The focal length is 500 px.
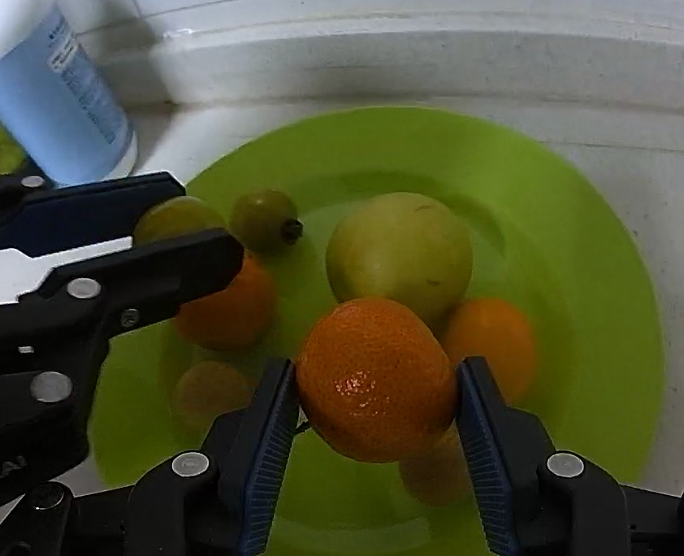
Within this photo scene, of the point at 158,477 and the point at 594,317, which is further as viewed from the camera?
the point at 594,317

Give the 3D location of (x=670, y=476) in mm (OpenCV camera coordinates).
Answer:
(113, 73, 139)

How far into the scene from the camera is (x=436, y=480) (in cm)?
13.9

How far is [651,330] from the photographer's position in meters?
0.146

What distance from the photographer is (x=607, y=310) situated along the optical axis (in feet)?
0.517

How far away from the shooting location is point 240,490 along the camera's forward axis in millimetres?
77

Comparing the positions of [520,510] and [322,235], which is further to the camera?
[322,235]

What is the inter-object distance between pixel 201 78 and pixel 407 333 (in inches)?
9.11

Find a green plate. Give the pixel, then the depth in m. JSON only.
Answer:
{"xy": [605, 229], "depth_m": 0.169}

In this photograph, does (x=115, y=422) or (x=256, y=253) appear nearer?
(x=115, y=422)

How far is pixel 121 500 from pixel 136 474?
0.106m

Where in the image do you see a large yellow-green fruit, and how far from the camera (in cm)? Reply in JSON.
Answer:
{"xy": [398, 258], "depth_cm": 15.1}

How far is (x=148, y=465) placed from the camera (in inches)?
6.73

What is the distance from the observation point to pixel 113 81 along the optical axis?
28.9 centimetres

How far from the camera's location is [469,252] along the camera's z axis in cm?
15.8

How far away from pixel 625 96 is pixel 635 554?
225 mm

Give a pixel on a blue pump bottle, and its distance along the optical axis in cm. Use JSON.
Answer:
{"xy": [45, 75], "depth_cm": 19.7}

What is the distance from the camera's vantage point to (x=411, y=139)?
8.47 inches

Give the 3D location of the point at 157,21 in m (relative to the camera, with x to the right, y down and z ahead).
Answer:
(-0.113, -0.149, 0.256)

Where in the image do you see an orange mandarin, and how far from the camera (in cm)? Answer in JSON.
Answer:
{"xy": [378, 380], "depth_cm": 10.4}
